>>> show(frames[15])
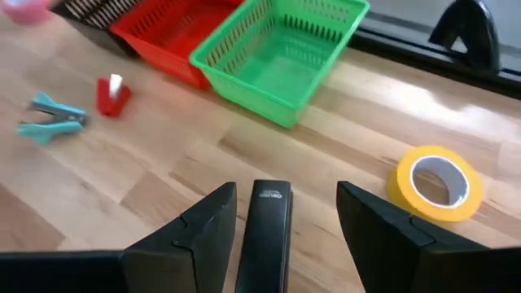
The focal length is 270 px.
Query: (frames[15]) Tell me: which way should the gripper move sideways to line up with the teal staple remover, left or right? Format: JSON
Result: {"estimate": "left"}
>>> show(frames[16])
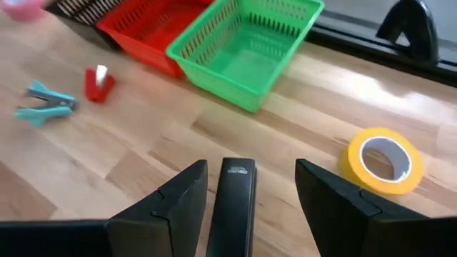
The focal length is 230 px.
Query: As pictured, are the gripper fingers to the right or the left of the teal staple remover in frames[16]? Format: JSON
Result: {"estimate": "right"}
